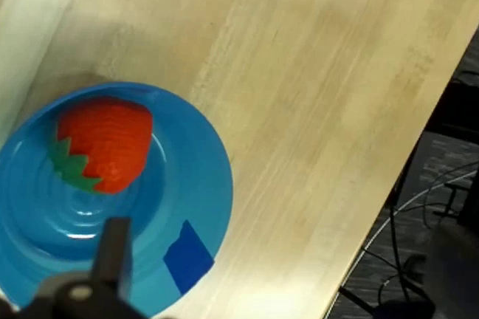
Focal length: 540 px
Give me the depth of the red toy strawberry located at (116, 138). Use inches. 9.6 inches
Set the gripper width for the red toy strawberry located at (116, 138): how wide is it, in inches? 1.7 inches
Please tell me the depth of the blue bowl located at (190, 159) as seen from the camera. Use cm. 28.7 centimeters
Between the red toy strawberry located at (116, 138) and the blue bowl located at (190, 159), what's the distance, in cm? 5.6 centimeters
